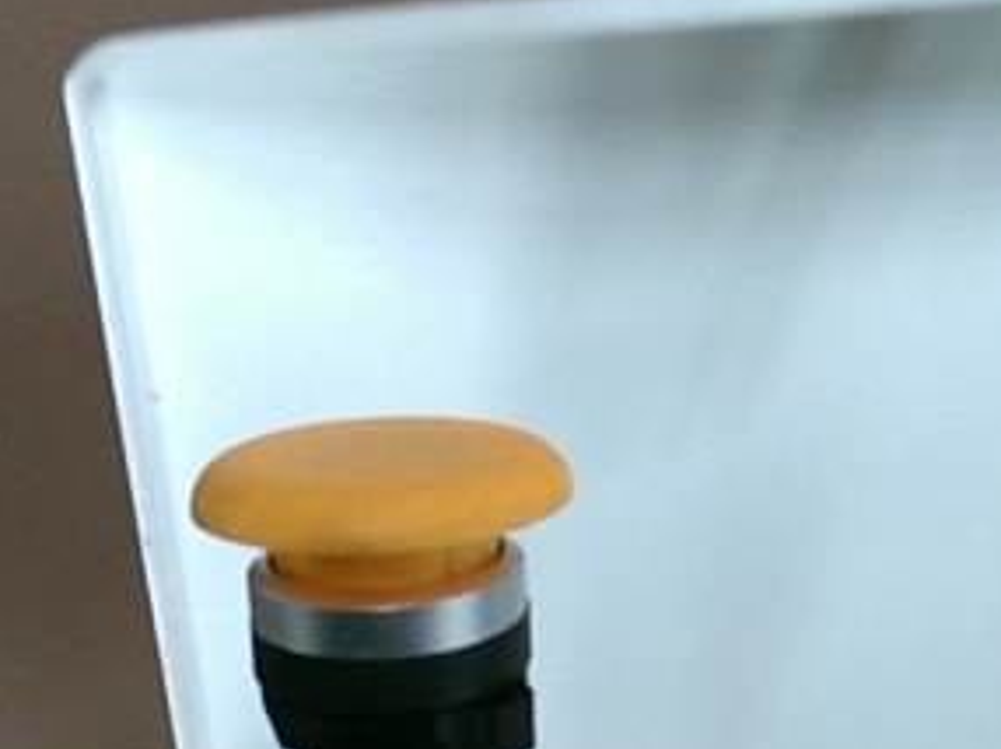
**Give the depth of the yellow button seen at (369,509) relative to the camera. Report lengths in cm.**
approx. 13.0 cm

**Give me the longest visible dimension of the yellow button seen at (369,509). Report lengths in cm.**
approx. 3.7 cm

